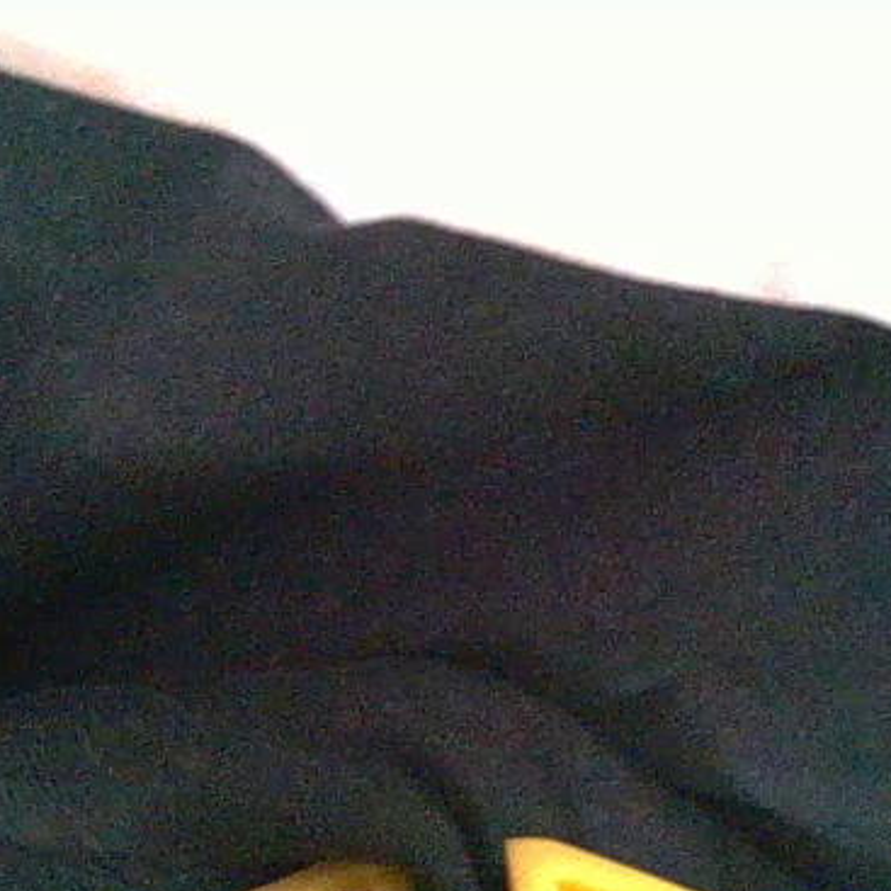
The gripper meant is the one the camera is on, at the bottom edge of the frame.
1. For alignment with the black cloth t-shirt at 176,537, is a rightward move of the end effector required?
No.
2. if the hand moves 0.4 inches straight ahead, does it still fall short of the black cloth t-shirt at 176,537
Yes.
